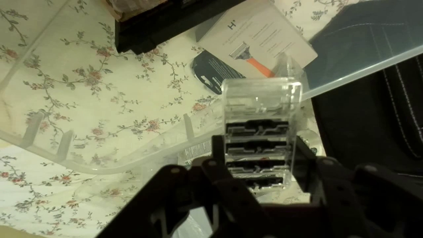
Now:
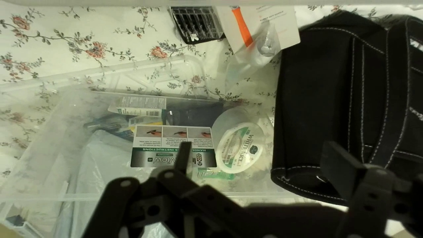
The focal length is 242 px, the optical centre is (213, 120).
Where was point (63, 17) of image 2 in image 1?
[121, 115]
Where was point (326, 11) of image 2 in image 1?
[332, 13]
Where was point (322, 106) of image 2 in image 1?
[363, 108]
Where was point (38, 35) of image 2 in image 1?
[109, 134]
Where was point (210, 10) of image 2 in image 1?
[228, 65]
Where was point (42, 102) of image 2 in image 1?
[128, 175]
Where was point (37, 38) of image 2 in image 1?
[109, 137]
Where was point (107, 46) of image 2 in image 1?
[159, 120]
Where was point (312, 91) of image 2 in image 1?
[347, 97]
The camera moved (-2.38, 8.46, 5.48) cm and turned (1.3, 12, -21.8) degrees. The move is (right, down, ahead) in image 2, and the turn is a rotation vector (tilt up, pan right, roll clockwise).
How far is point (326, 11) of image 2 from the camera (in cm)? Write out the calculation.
Same point in image 1: (332, 13)
Lens distortion: small
With the camera's turn undone = (332, 13) rotated by (-1.3, -12, 21.8) degrees = (301, 66)
Parallax in y = 66 - 11 = 55 px
Pixels from centre = 66 - 120 = -54 px
Depth = (focal length * move down - pixels from centre * move ahead) / parallax = (242 * 8.46 - (-54) * 5.48) / 55 = (2047.32 - (-295.92)) / 55 = 2343.24 / 55 = 42.6 cm
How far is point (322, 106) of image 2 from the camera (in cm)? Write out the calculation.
Same point in image 1: (363, 108)
Lens distortion: small
With the camera's turn undone = (363, 108) rotated by (-1.3, -12, 21.8) degrees = (295, 157)
Parallax in y = 157 - 106 = 51 px
Pixels from centre = 157 - 120 = 37 px
Depth = (focal length * move down - pixels from centre * move ahead) / parallax = (242 * 8.46 - 37 * 5.48) / 51 = (2047.32 - 202.76) / 51 = 1844.56 / 51 = 36.2 cm
